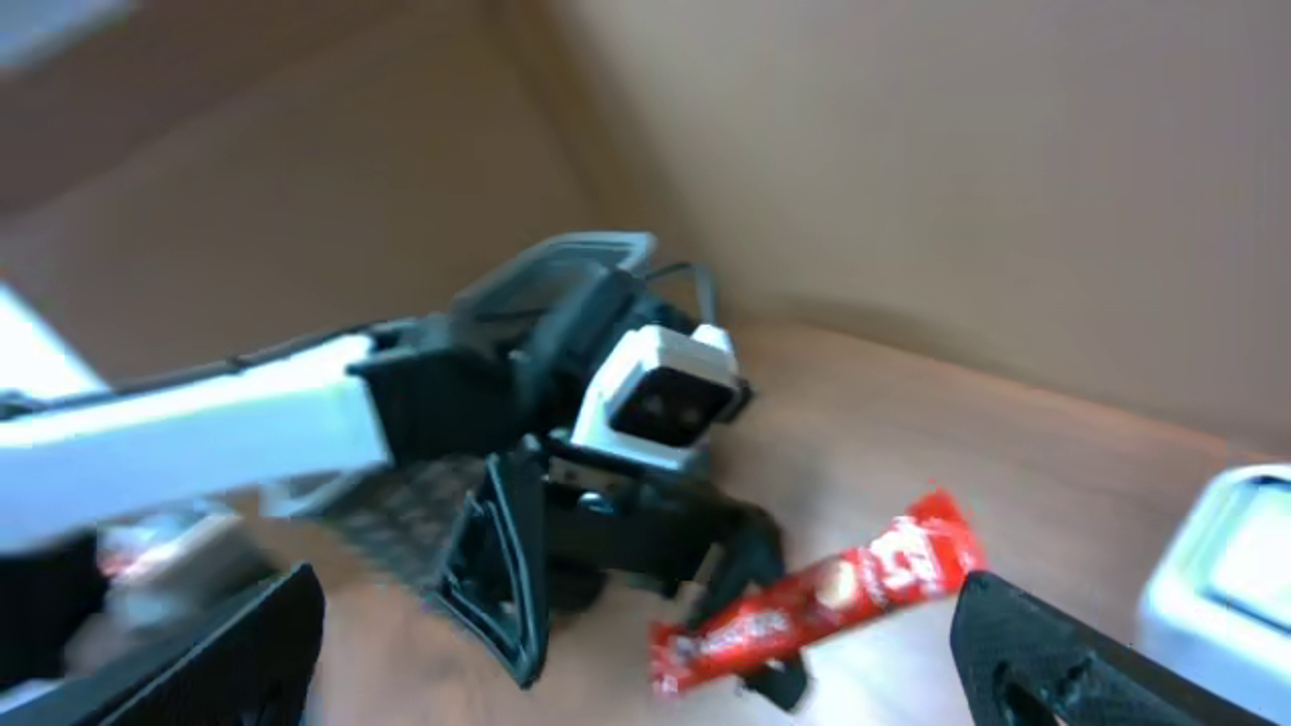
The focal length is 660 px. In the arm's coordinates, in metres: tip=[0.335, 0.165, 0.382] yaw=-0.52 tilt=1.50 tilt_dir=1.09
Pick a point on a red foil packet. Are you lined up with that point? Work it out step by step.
Red foil packet: at (862, 583)
Spot straight below the gripper: below the picture
Gap right in the picture ≈ 0.026 m
Gap up in the picture ≈ 0.079 m
Picture right, in the arm's axes = (cos(yaw), sin(yaw)) = (cos(-0.52), sin(-0.52)) = (0.868, -0.497)
Picture up, in the arm's axes = (-sin(yaw), cos(yaw)) = (0.497, 0.868)
Move = gap right * picture right + gap up * picture up = 0.026 * (0.868, -0.497) + 0.079 * (0.497, 0.868) = (0.062, 0.056) m
New position = tip + move = (0.335, 0.165) + (0.062, 0.056) = (0.397, 0.221) m
Distance to move = sqrt(0.062^2 + 0.056^2) = 0.084 m
Lined up (within 0.02 m)? 0.084 >= 0.02, so no
